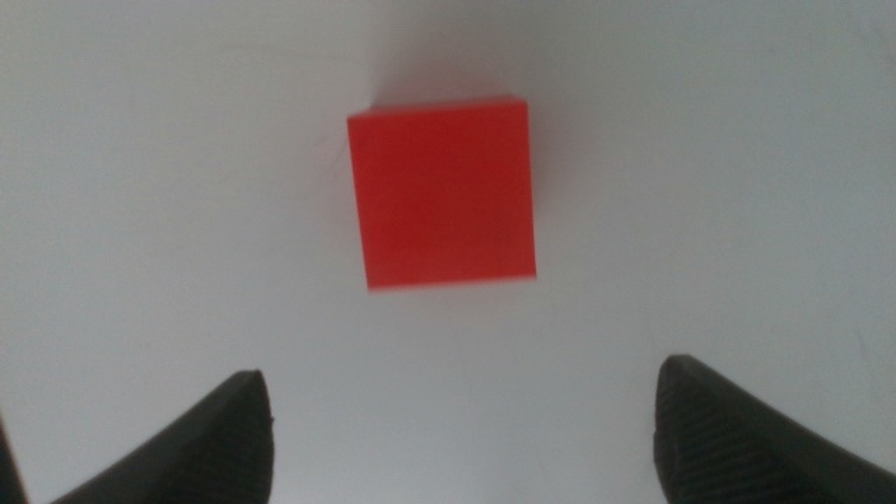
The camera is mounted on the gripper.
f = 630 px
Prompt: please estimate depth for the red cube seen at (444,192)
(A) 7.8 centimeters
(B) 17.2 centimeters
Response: (B)

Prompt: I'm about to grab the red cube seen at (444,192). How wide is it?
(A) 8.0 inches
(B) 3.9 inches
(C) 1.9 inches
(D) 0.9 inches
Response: (C)

